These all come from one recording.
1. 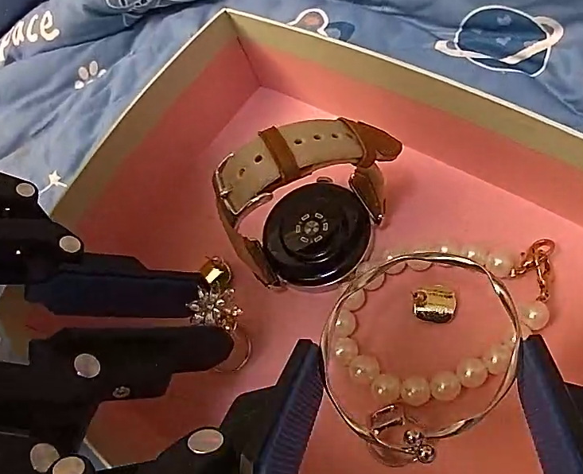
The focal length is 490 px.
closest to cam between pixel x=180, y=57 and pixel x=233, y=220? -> Pixel x=233, y=220, it seems.
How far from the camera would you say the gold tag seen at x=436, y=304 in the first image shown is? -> It's 0.152m away.
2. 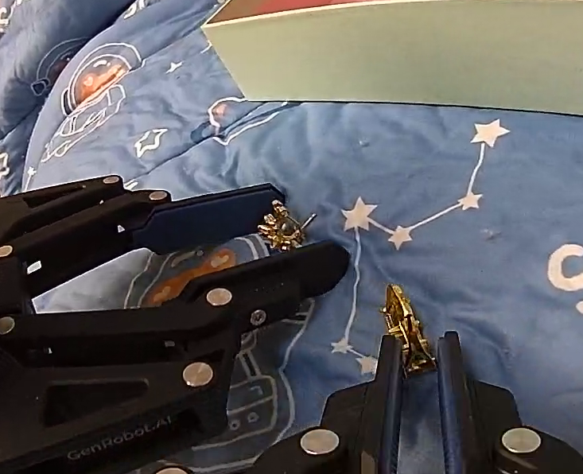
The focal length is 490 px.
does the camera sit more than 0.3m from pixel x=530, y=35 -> No
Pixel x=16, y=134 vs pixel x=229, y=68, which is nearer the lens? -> Pixel x=229, y=68 is nearer.
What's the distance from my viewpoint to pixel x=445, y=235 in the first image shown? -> It's roughly 0.161m from the lens.
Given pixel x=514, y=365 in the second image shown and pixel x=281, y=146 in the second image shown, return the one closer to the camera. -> I'd say pixel x=514, y=365 in the second image shown.
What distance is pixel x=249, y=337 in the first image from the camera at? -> Roughly 0.172m from the viewpoint.
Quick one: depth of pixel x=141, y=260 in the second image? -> Approximately 0.203m.
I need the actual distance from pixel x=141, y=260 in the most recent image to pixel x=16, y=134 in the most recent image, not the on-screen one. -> ~0.302m
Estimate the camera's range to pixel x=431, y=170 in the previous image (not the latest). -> I'd say 0.173m.
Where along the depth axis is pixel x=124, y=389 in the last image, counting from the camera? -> Maybe 0.100m.
